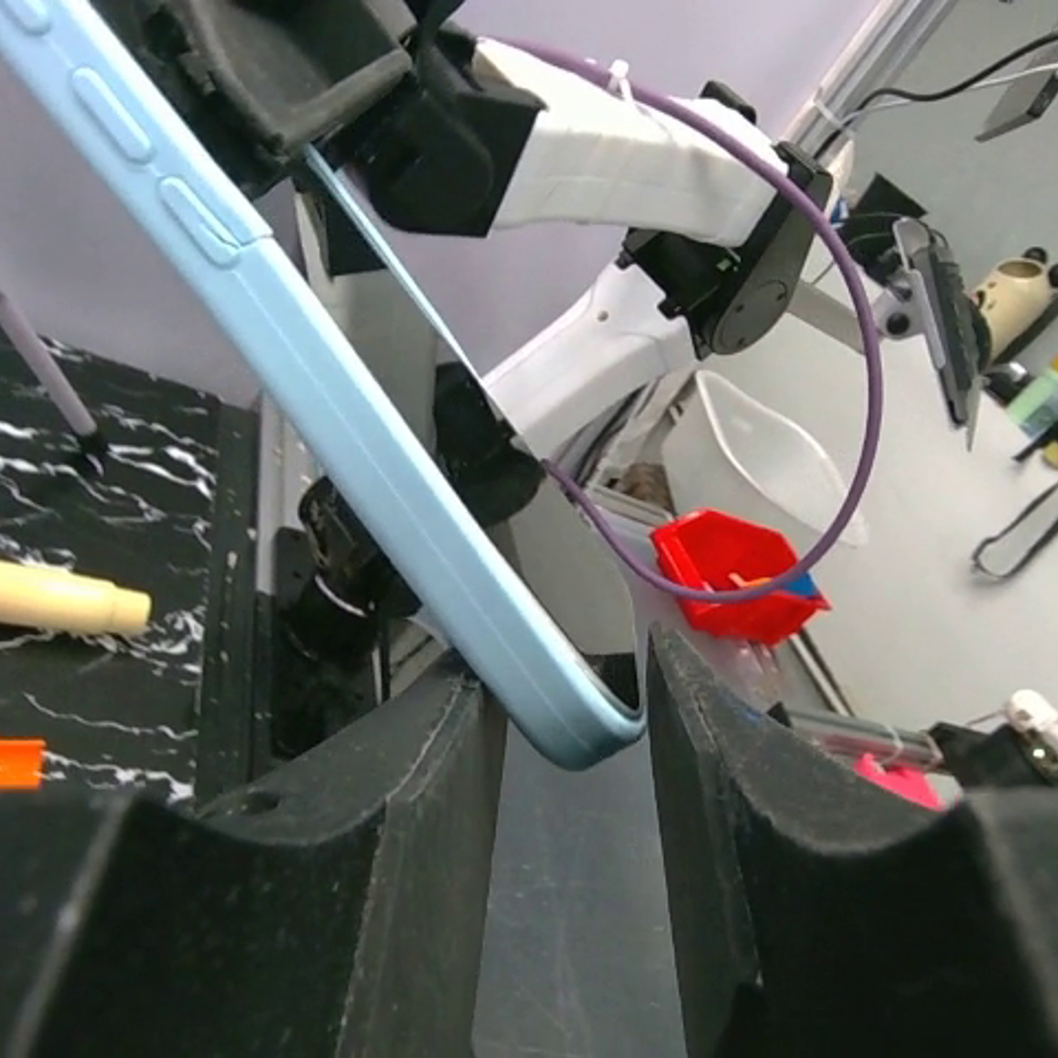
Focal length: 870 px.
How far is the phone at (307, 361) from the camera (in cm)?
10.1
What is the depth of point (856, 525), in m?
1.259
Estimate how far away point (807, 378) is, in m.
2.833
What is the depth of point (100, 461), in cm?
59.7
